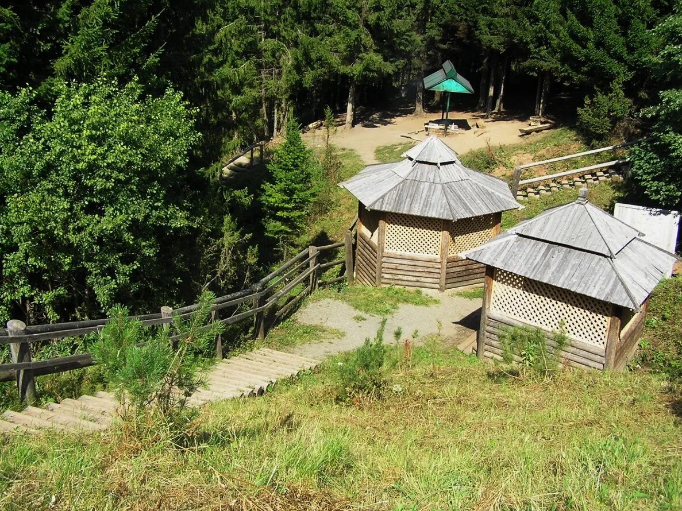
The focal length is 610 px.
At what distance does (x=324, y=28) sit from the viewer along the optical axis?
35.1 meters

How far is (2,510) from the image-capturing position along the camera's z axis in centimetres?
421

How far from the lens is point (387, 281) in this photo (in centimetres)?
1708

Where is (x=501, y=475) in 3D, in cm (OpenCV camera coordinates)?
(138, 188, 526)

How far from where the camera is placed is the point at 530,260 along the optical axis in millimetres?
11374

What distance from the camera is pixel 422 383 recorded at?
30.8 feet

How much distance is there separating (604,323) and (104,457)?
8786mm

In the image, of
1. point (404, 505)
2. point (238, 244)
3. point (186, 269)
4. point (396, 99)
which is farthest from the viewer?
point (396, 99)

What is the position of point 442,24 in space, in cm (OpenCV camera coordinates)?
(612, -1400, 3717)

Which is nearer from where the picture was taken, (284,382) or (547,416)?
(547,416)

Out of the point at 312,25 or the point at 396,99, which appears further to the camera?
the point at 396,99

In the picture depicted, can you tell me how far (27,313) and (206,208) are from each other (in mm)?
4975

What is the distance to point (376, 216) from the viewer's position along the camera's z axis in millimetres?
17311

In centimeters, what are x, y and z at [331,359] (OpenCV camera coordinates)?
(-18, 203, 1205)

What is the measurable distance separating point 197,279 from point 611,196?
14832 millimetres

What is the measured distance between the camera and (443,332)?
14.3 metres

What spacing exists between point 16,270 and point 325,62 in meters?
26.8

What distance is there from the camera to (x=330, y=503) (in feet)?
15.3

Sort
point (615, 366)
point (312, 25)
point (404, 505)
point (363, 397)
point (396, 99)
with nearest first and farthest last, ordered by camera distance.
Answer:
point (404, 505), point (363, 397), point (615, 366), point (312, 25), point (396, 99)

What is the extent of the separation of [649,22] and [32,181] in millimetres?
23208

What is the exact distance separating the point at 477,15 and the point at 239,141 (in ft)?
70.0

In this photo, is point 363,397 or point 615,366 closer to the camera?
point 363,397

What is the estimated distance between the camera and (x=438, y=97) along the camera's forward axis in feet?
141
